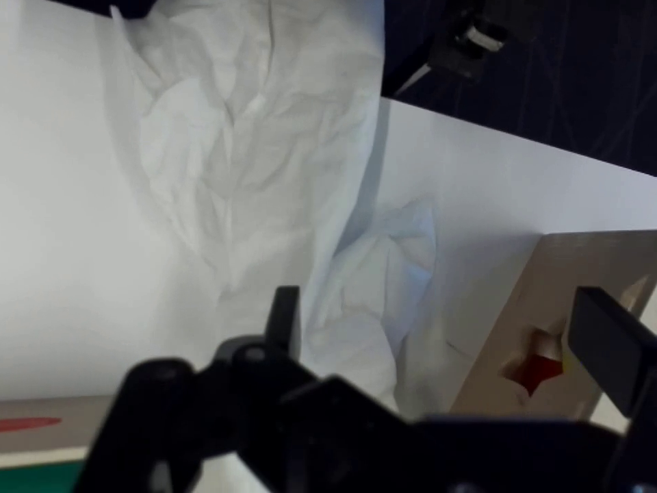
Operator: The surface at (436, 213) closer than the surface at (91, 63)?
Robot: No.
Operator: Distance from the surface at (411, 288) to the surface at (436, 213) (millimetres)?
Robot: ~47 millimeters.
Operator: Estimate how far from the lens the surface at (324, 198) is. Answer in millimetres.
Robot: ~207 millimeters.
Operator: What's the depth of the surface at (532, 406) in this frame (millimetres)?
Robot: ~225 millimeters.
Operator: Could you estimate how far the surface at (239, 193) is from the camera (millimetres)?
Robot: ~221 millimeters.
